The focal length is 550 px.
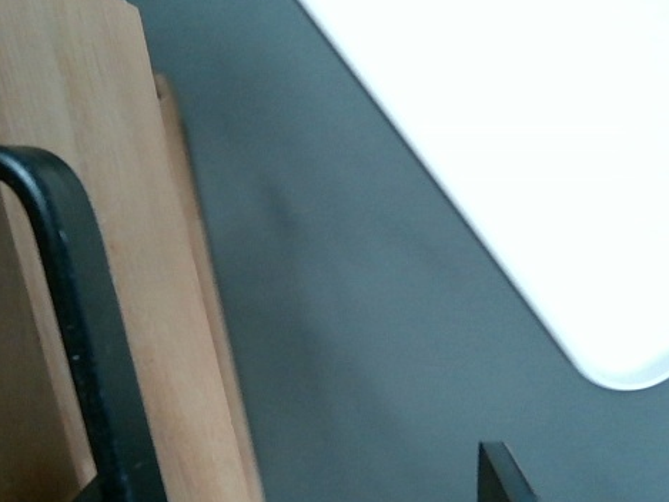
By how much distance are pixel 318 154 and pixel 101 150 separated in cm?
21.7

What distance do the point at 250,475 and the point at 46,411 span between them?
0.314 m

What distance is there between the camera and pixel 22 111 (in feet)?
0.503

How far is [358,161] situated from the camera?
0.378 meters

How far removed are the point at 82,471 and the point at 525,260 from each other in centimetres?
29.0

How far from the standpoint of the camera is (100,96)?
7.30 inches

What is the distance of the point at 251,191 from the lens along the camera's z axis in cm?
40.1

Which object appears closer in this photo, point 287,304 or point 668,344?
point 668,344

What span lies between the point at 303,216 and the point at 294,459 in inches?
7.51

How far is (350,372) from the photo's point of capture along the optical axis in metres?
0.403

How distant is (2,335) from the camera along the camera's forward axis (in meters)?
0.135

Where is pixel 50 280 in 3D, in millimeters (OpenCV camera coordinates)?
(-55, 6, 107)

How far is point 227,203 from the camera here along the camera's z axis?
40.7 centimetres

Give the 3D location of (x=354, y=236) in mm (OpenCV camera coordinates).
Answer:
(14, -10, 386)

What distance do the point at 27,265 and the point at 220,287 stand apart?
0.888ft

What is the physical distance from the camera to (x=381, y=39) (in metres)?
0.359

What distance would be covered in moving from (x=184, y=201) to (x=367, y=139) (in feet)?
0.457

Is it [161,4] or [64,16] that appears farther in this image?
[161,4]

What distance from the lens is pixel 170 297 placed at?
0.195m

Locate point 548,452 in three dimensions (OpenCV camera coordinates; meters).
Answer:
(0.149, 0.141, 0.375)

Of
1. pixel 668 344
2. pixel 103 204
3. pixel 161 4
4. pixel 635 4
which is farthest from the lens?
pixel 161 4

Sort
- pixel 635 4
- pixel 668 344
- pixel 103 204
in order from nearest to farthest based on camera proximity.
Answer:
pixel 103 204
pixel 635 4
pixel 668 344

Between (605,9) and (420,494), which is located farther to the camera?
(420,494)
